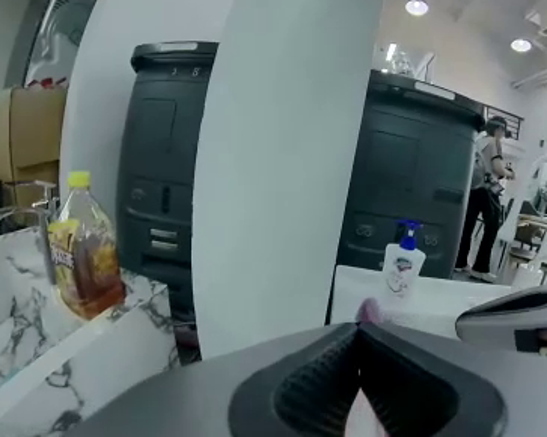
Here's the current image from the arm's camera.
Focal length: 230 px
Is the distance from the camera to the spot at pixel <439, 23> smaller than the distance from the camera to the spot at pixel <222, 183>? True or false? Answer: False
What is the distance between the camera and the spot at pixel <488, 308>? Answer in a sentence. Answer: Seen from the camera, the spot at pixel <488, 308> lies at a depth of 5.3 inches.
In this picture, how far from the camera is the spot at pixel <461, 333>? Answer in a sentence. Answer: From the look of it, the spot at pixel <461, 333> is 5.3 inches from the camera.
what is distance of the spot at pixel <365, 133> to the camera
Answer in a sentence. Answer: The camera sees the spot at pixel <365, 133> at a depth of 23.5 inches.
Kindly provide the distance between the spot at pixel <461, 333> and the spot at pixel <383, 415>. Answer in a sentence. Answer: Measured in 3D, the distance from the spot at pixel <461, 333> to the spot at pixel <383, 415> is 5.0 inches.
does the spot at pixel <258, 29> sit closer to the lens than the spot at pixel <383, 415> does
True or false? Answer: False
